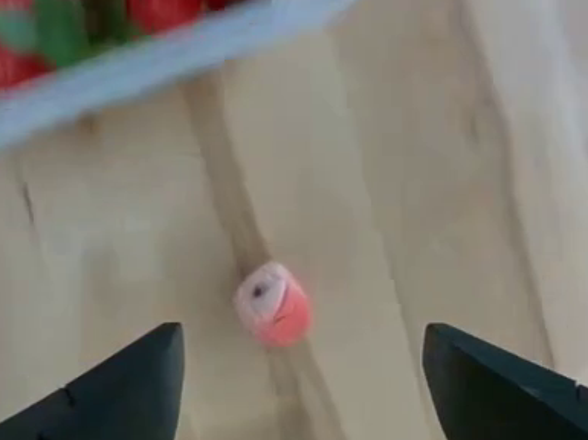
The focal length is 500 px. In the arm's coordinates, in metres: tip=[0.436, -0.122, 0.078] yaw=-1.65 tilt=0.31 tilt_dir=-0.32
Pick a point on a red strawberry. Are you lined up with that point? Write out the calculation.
Red strawberry: pixel (0, 69)
Where the gripper would land: (289, 309)
Gap right in the image ~ -0.083 m
Gap up in the image ~ 0.070 m
Image right, in the arm's axes = (cos(yaw), sin(yaw)) = (cos(-1.65), sin(-1.65)) = (-0.079, -0.997)
Image up, in the arm's axes = (-sin(yaw), cos(yaw)) = (0.997, -0.079)
Move = gap right * image right + gap up * image up = -0.083 * (-0.079, -0.997) + 0.070 * (0.997, -0.079) = (0.076, 0.077) m
Target = tip + move = (0.436, -0.122) + (0.076, 0.077) = (0.512, -0.045) m
Distance to move = sqrt(0.076**2 + 0.077**2) = 0.108 m
Lined up (within 0.02 m)? 0.108 >= 0.02, so no
